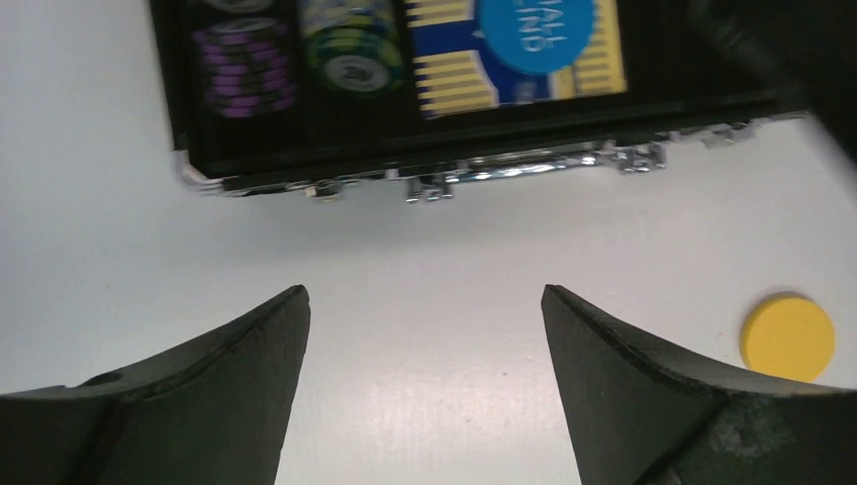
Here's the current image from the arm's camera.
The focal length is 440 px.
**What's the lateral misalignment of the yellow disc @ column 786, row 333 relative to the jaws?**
About 19.6 centimeters right.

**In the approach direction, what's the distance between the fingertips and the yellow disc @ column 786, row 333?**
3.0 centimeters in the pointing direction.

